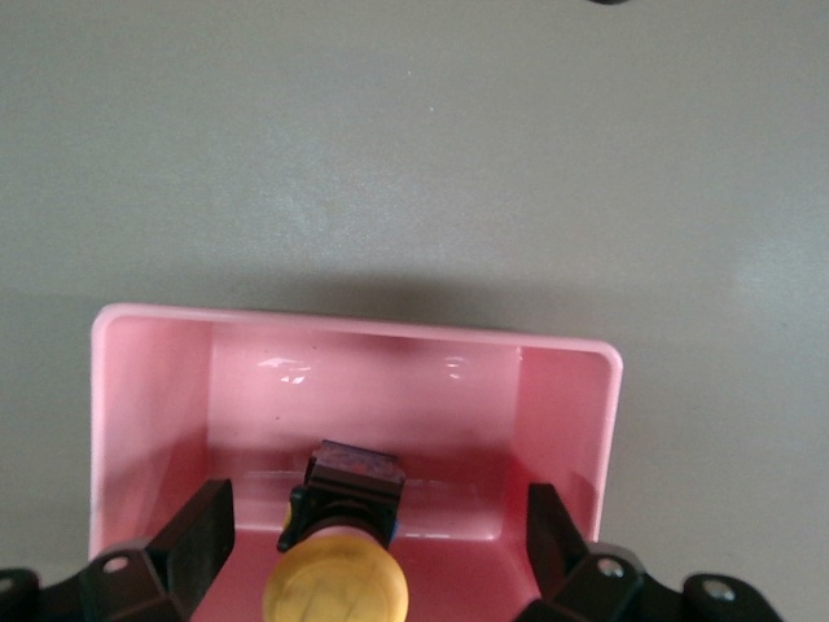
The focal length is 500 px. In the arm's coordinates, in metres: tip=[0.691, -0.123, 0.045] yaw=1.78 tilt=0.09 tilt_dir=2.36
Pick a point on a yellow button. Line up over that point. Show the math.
Yellow button: at (337, 585)
Going straight down, the gripper lands at: (384, 495)
Offset right in the picture ≈ -0.013 m
Offset up in the picture ≈ -0.008 m
Picture right, in the arm's axes = (cos(yaw), sin(yaw)) = (cos(1.78), sin(1.78)) = (-0.208, 0.978)
Picture up, in the arm's axes = (-sin(yaw), cos(yaw)) = (-0.978, -0.208)
Move = offset right × picture right + offset up × picture up = -0.013 × (-0.208, 0.978) + (-0.008) × (-0.978, -0.208) = (0.011, -0.011) m
Target = tip + move = (0.691, -0.123) + (0.011, -0.011) = (0.702, -0.134) m
Distance to move = √(0.011² + (-0.011)²) = 0.016 m
Lined up before the move (within 0.02 m)? 0.016 < 0.02, so yes
